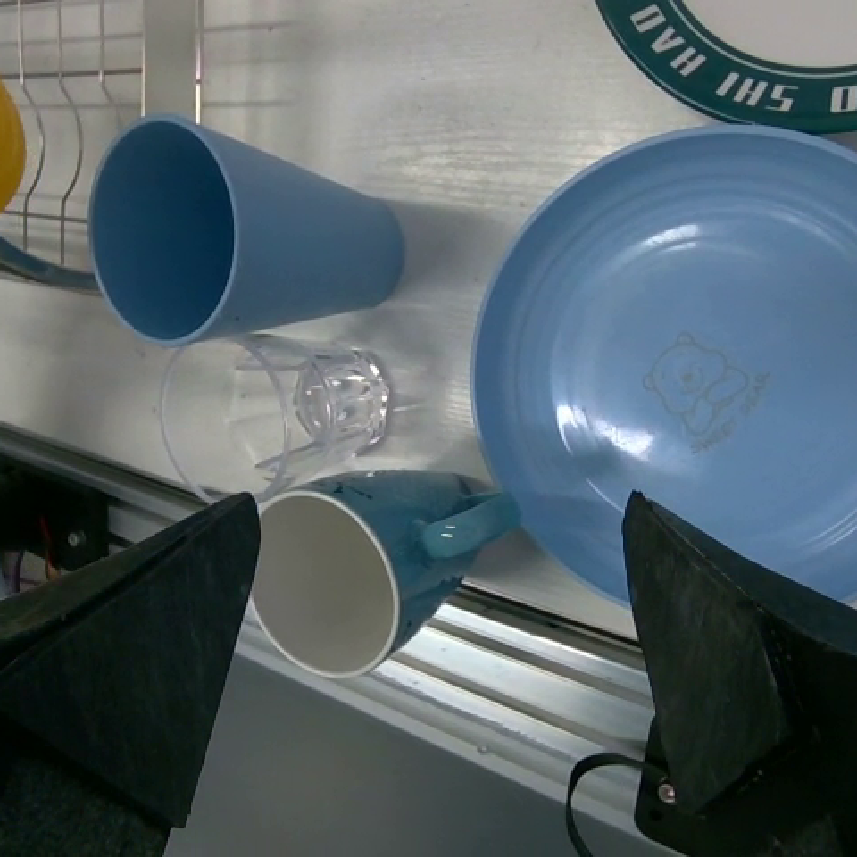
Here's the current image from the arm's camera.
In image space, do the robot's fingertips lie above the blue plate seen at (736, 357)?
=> No.
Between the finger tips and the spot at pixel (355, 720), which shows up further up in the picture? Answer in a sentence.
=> In the picture, the finger tips appear further up.
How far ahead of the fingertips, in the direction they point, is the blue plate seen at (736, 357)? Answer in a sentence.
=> The fingertips would come level with the blue plate seen at (736, 357) after a forward move of 12.8 centimeters.
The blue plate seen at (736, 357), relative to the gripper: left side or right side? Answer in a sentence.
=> The blue plate seen at (736, 357) lies to the gripper's right.
